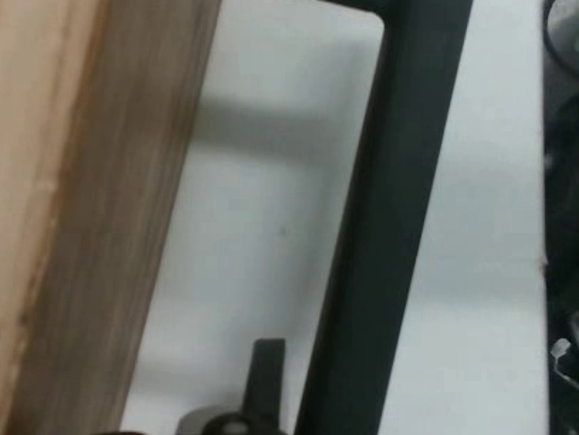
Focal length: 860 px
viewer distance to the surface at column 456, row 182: 0.245 m.
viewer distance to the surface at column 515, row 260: 0.244 m.
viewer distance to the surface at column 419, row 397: 0.242 m.
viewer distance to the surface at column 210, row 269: 0.244 m.
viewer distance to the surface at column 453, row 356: 0.243 m.
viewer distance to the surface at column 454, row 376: 0.242 m.
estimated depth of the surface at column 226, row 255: 0.244 m.
